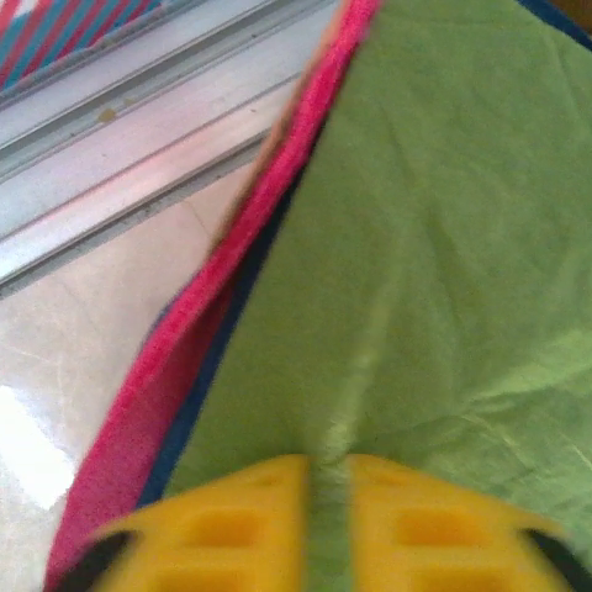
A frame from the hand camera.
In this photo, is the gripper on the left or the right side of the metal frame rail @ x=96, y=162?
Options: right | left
right
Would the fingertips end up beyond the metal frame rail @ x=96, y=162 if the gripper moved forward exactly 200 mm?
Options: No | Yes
Yes
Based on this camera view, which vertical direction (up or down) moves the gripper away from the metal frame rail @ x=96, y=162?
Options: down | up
down
